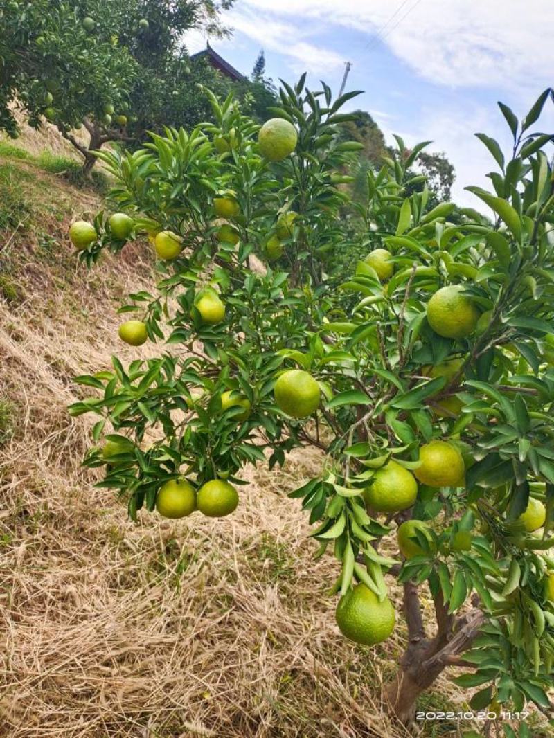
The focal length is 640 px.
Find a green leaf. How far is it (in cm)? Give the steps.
Position in the image: (501, 210)
Edge pixels: (466, 187), (521, 230)
Span in pixels = √((521 - 466)² + (230 - 187)²) = 70 px
Physical span ≈ 7.6 cm
Depth = focal length × physical span / span in pixels = 640 × 7.6 / 70 = 69.5 cm
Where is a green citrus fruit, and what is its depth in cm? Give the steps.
Position in the image: (365, 616)
Edge pixels: (341, 597), (388, 636)
Span in pixels = √((388 - 341)² + (636 - 597)²) = 61 px
Physical span ≈ 7.3 cm
Depth = focal length × physical span / span in pixels = 640 × 7.3 / 61 = 76.6 cm
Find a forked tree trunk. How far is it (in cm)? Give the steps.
Position in the image: (427, 652)
Edge pixels: (395, 714), (446, 606)
Span in pixels = √((446 - 395)² + (714 - 606)²) = 119 px
Physical span ≈ 23.4 cm
Depth = focal length × physical span / span in pixels = 640 × 23.4 / 119 = 125.8 cm
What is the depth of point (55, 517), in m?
1.696
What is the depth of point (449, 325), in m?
0.754
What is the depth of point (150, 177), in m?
1.075
